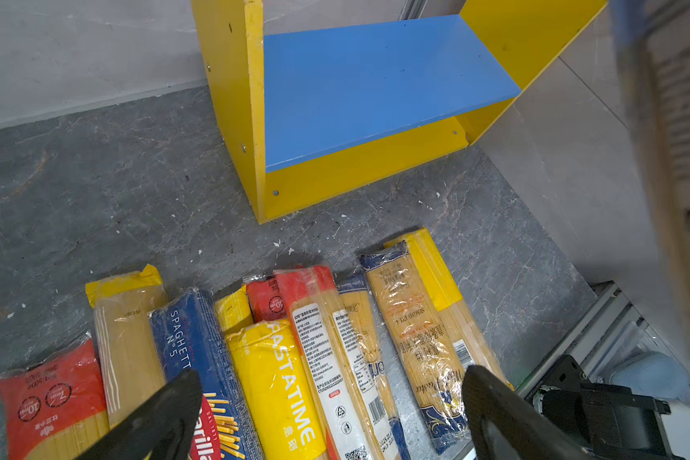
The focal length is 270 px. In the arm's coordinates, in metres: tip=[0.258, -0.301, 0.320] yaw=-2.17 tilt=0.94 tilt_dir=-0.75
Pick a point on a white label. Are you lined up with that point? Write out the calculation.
White label: at (359, 367)
Where the gripper would land if it went straight down: (286, 376)
Gap right in the picture ≈ 0.088 m
Gap up in the picture ≈ 0.008 m
Picture right, in the arm's axes = (cos(yaw), sin(yaw)) = (cos(-2.17), sin(-2.17)) = (-0.564, -0.826)
Picture up, in the arm's axes = (-sin(yaw), cos(yaw)) = (0.826, -0.564)
Move = gap right × picture right + gap up × picture up = 0.088 × (-0.564, -0.826) + 0.008 × (0.826, -0.564) = (-0.043, -0.077) m
New position = tip + move = (0.258, -0.301) + (-0.043, -0.077) = (0.215, -0.378) m
Distance to move = √((-0.043)² + (-0.077)²) = 0.088 m
Lined up (within 0.02 m)? 0.088 ≥ 0.02, so no
